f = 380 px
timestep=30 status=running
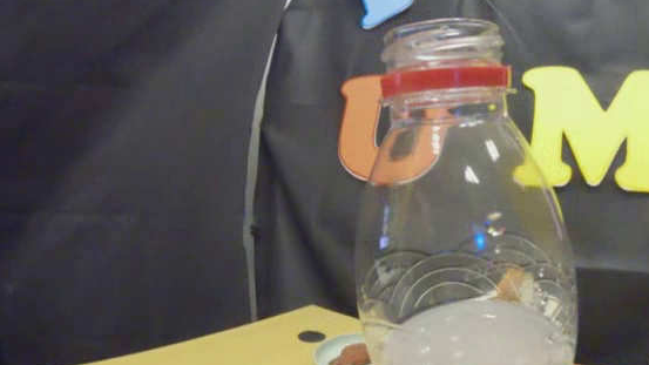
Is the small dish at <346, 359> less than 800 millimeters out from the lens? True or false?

true

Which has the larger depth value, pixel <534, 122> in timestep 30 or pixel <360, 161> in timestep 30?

pixel <360, 161> in timestep 30

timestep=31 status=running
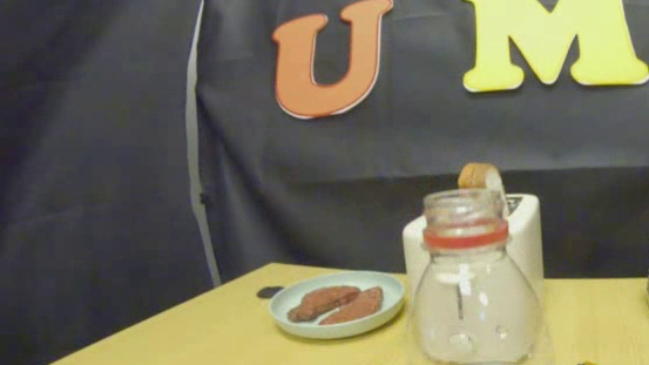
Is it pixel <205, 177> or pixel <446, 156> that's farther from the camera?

pixel <205, 177>

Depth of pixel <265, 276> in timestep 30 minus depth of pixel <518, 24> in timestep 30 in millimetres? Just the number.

378

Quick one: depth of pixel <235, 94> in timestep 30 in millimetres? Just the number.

1166

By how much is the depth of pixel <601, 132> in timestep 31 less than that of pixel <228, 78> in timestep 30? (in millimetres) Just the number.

643

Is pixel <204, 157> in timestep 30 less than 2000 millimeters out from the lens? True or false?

true

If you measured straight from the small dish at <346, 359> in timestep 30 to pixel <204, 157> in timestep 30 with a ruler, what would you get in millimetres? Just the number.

770

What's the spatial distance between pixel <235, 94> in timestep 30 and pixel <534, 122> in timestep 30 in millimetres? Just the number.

871

